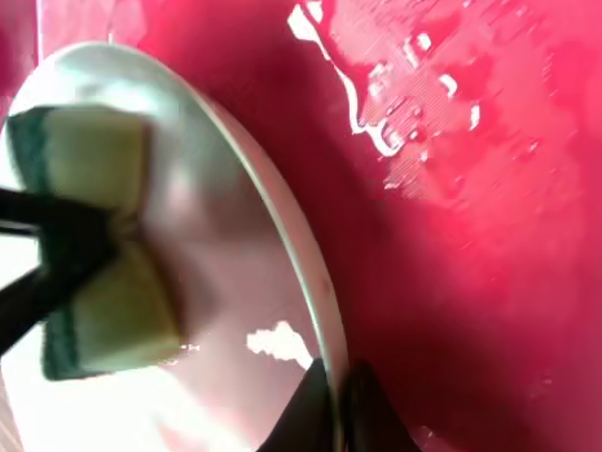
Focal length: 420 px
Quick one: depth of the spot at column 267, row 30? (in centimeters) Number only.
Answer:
11.1
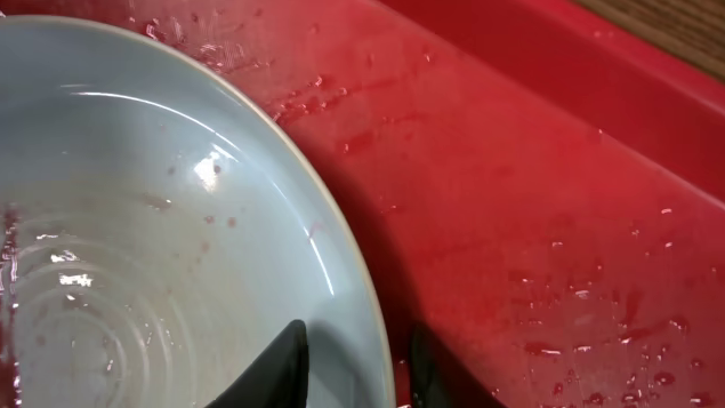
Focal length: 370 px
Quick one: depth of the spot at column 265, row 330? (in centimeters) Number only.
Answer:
9.7
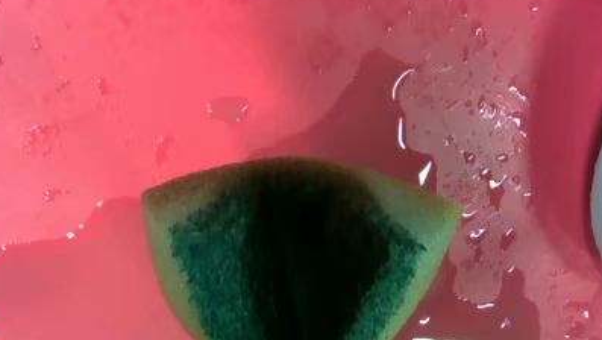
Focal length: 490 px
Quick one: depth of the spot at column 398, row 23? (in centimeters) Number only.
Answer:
16.4
